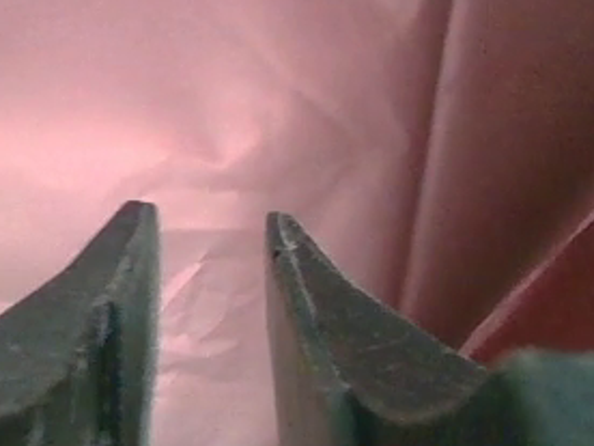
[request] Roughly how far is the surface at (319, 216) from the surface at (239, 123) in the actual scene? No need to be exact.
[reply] About 6 centimeters.
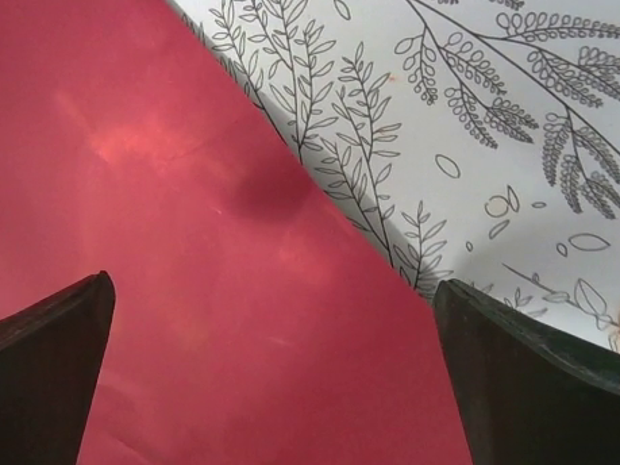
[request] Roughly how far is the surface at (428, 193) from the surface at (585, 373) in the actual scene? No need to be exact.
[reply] About 7 centimeters.
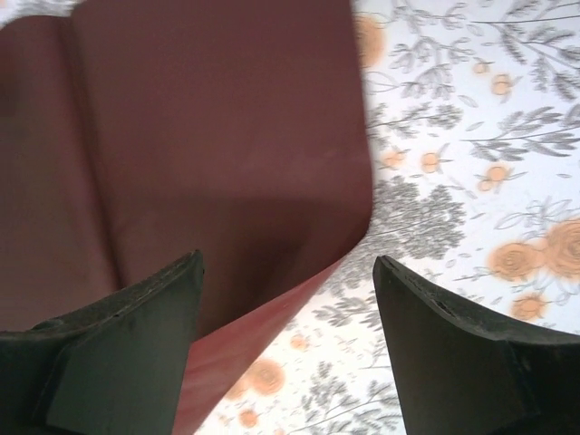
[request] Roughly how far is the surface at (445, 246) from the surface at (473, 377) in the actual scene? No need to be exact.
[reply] About 23 centimeters.
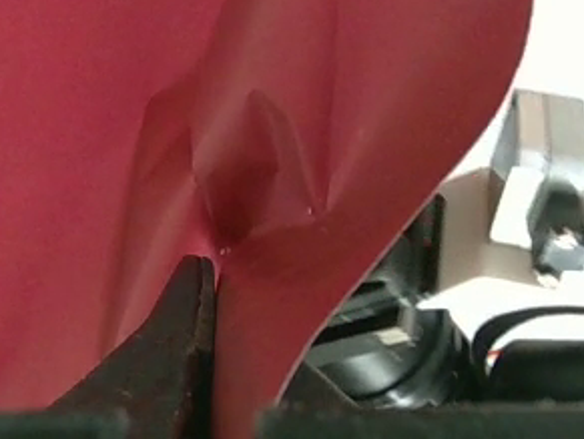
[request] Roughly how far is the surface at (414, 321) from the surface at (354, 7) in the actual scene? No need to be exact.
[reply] About 15 centimeters.
